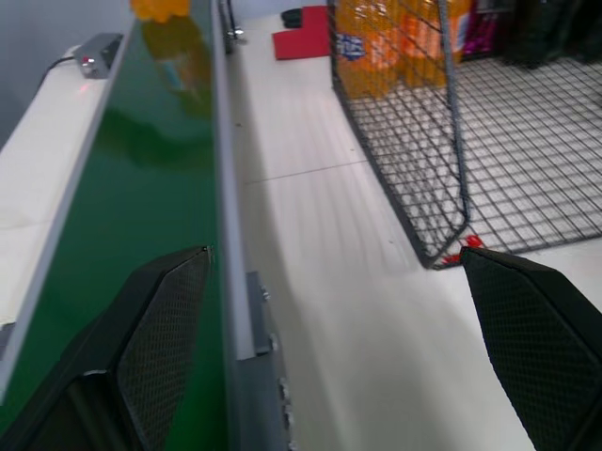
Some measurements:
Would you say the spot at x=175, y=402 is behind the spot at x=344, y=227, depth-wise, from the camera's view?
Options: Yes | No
No
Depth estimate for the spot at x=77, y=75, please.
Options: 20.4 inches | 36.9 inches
20.4 inches
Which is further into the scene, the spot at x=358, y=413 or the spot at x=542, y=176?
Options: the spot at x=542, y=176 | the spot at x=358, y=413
the spot at x=542, y=176
